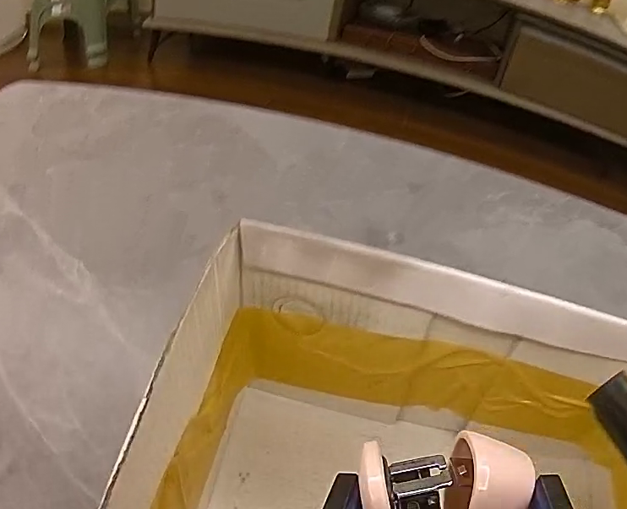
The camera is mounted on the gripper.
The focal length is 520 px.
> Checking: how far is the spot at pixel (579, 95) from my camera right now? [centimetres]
approximately 126.4 centimetres
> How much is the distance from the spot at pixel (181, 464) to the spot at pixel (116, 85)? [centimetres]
approximately 166.9 centimetres
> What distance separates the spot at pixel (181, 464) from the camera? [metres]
approximately 0.191 metres
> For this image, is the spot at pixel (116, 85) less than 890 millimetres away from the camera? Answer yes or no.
no
